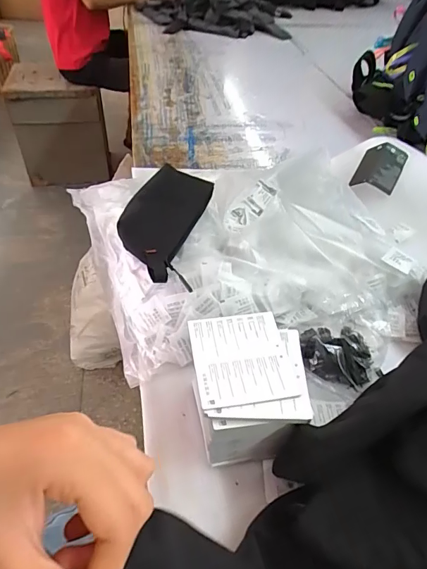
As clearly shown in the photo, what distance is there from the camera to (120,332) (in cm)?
52.6

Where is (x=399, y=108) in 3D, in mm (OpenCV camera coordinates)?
(456, -431, 997)

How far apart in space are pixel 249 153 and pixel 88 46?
6.234 ft

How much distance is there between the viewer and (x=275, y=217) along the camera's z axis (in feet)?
1.840

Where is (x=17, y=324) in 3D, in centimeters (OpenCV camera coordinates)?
(-71.2, 14.7, 147.4)

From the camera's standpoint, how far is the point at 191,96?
3.878 feet

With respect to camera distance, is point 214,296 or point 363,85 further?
point 363,85

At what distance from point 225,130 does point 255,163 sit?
17.0cm

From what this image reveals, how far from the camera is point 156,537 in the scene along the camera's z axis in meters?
0.221

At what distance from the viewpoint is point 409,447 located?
32.9 cm

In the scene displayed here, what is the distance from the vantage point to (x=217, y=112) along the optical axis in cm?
109.5

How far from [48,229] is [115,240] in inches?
59.29

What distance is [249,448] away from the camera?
0.381 m

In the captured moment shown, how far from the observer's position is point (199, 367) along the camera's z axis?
382 millimetres

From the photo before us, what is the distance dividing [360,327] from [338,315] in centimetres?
3.2

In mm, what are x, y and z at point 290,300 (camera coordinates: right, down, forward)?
(101, 21, 532)

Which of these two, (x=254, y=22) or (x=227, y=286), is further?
(x=254, y=22)

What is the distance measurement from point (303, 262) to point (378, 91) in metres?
0.699

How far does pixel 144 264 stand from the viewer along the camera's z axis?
1.718 ft

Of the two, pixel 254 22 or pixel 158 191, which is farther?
pixel 254 22

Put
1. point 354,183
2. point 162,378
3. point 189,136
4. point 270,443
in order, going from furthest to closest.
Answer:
point 189,136 → point 354,183 → point 162,378 → point 270,443

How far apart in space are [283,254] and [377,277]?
0.134 m

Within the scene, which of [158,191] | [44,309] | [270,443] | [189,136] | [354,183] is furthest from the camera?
[44,309]
